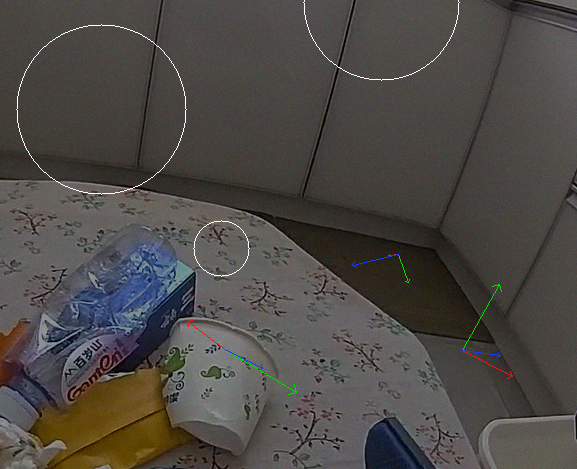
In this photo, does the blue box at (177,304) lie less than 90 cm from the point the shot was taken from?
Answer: yes
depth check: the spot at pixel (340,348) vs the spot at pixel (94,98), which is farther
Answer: I think the spot at pixel (94,98).
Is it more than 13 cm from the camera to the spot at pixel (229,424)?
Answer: yes
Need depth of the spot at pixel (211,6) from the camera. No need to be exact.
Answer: It's 95 cm away.
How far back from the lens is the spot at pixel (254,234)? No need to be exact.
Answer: It's about 58 cm away.
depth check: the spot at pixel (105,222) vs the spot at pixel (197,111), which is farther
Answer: The spot at pixel (197,111) sits farther back.
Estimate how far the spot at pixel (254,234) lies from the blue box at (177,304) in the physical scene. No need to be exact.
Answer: Close to 21 cm.
